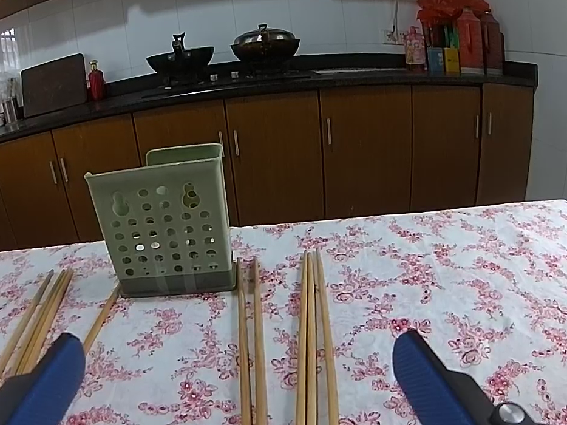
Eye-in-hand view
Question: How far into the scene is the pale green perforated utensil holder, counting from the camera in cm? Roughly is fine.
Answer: 37 cm

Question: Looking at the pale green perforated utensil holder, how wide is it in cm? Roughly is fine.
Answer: 13 cm

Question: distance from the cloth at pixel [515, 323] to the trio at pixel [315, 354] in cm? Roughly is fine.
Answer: 20 cm

